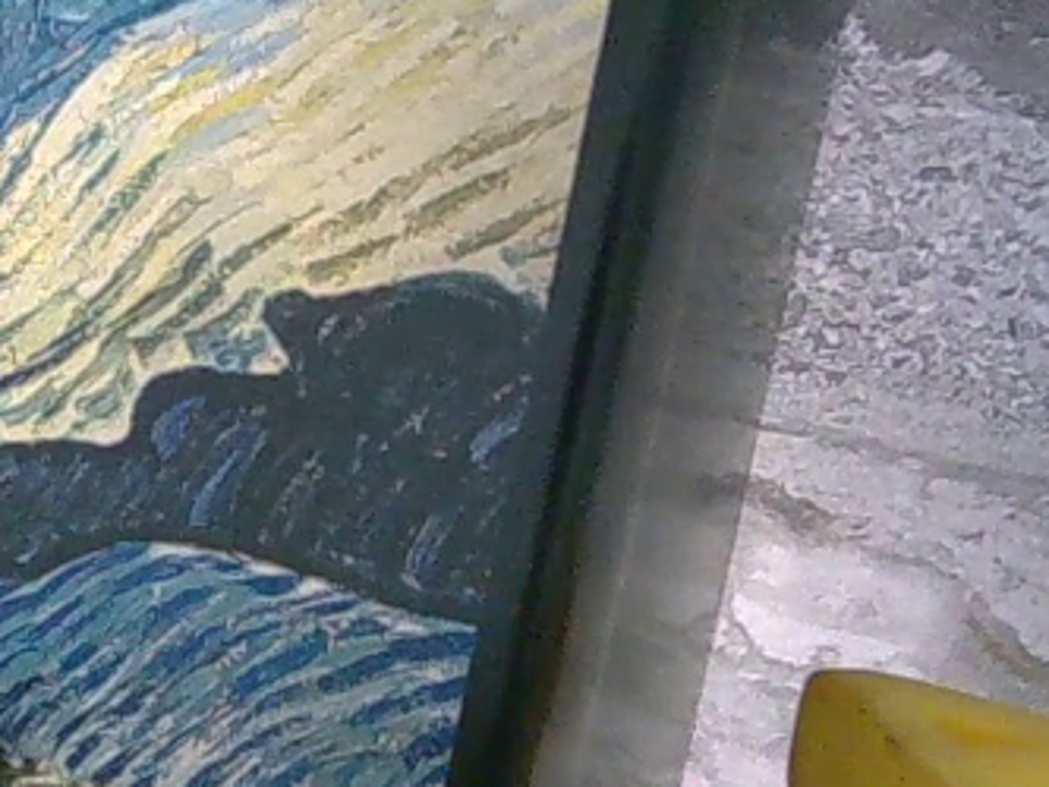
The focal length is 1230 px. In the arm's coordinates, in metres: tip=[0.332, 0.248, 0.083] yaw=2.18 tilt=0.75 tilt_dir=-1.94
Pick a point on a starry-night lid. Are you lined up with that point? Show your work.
Starry-night lid: pixel (26, 149)
Spot straight below the gripper: (358, 740)
Error right in the image ≈ -0.026 m
Error up in the image ≈ 0.047 m
Image right, in the arm's axes = (cos(yaw), sin(yaw)) = (cos(2.18), sin(2.18)) = (-0.572, 0.820)
Image up, in the arm's axes = (-sin(yaw), cos(yaw)) = (-0.820, -0.572)
Move = error right · image right + error up · image up = -0.026 · (-0.572, 0.820) + 0.047 · (-0.820, -0.572) = (-0.024, -0.048) m
Target = tip + move = (0.332, 0.248) + (-0.024, -0.048) = (0.308, 0.200) m
Length of the move = √((-0.024)² + (-0.048)²) = 0.054 m
Lined up (within 0.02 m)? 0.054 ≥ 0.02, so no
